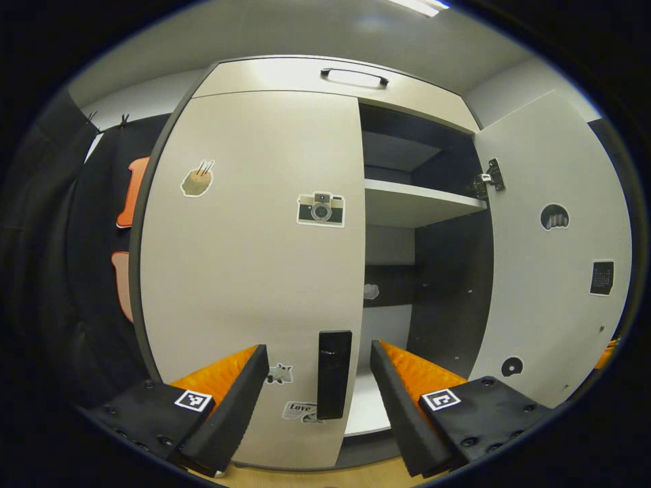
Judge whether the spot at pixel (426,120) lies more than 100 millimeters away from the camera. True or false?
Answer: true
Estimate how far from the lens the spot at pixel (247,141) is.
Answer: 217 millimeters
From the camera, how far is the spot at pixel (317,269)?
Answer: 213 millimeters
